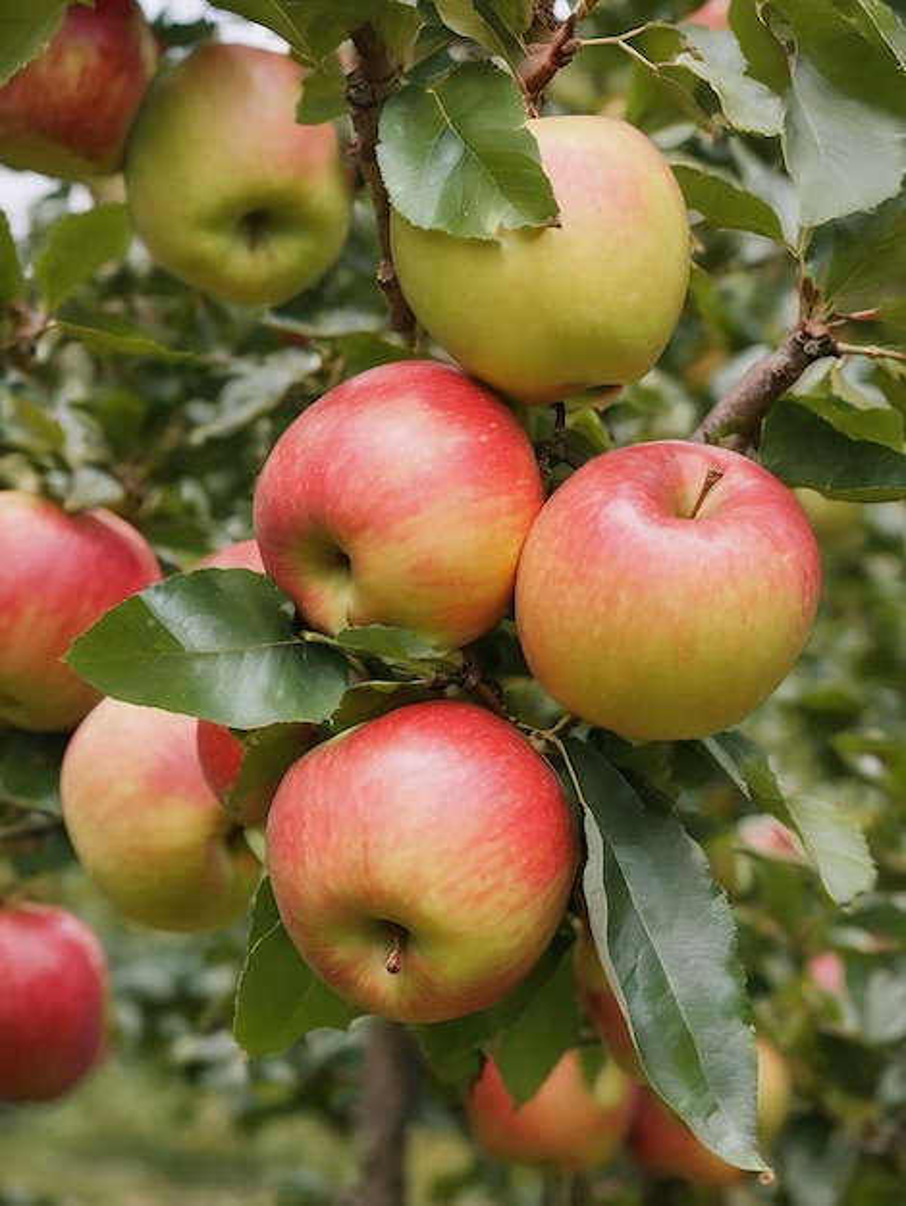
The camera depth at the green leaf at (671, 956) is 54.0 centimeters.
The yellow-green apple at (421, 858) measures 7.6 centimeters across.
The camera is separated from the yellow-green apple at (421, 858) by 52.3 centimeters.
Taking depth into account, the yellow-green apple at (421, 858) and the green leaf at (671, 956) are 6.7 centimeters apart.
